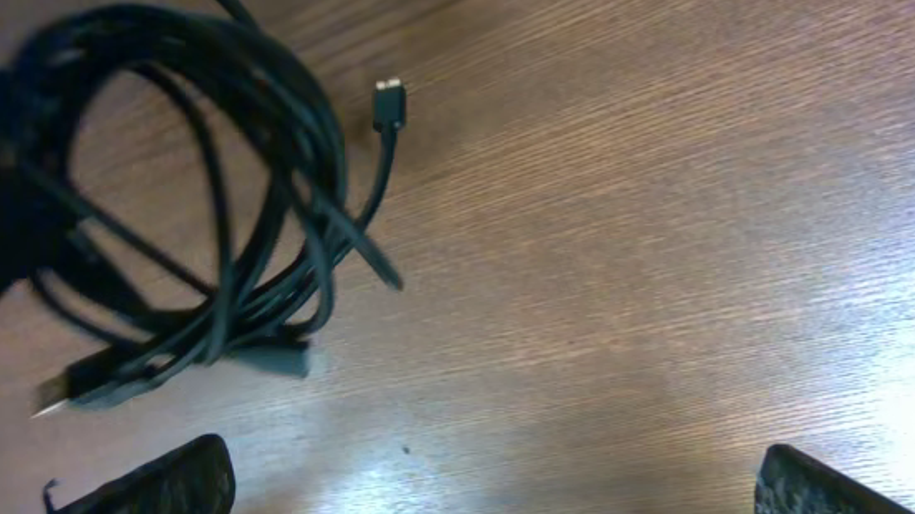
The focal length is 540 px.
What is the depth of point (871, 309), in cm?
23.3
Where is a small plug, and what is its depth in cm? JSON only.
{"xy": [392, 96], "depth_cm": 27.3}
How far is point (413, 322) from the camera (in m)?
0.303
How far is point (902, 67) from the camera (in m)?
0.211
